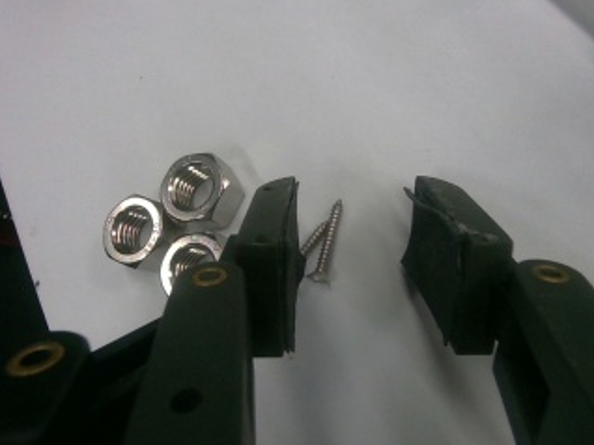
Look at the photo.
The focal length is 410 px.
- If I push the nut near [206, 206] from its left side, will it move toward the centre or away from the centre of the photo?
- Toward the centre
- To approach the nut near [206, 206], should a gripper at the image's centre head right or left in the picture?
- Left
